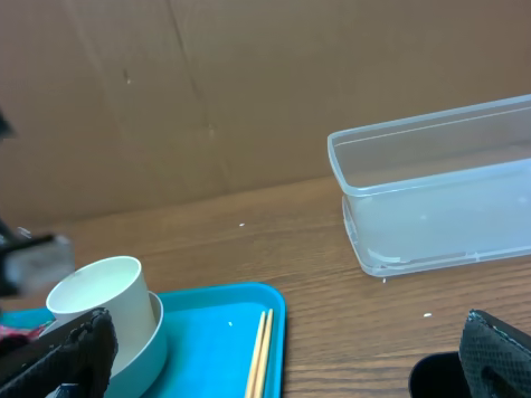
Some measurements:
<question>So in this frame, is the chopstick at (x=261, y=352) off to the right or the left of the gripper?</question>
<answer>left</answer>
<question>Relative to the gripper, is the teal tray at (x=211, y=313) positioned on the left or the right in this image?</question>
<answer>left</answer>
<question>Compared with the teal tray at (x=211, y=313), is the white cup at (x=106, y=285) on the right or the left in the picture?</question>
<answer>left</answer>
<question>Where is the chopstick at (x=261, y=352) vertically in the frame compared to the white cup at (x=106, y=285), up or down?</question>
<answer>down</answer>
